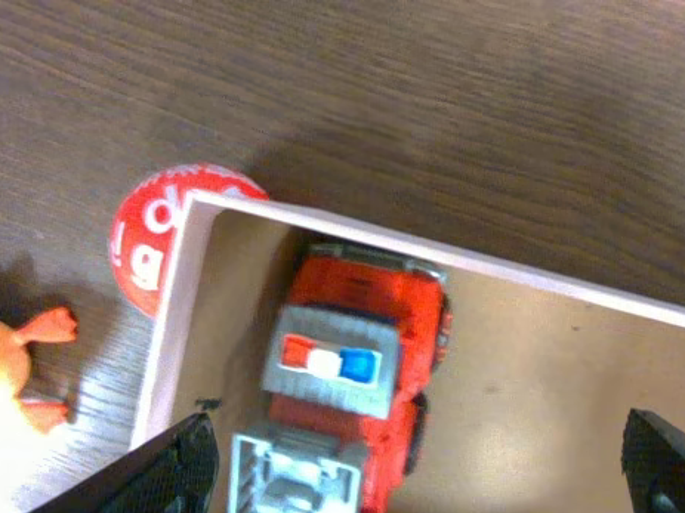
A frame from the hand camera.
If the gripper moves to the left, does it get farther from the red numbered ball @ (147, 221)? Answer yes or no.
no
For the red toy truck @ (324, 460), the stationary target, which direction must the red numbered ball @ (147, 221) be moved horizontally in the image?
right
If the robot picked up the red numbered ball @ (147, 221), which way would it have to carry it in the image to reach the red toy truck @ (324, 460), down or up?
down
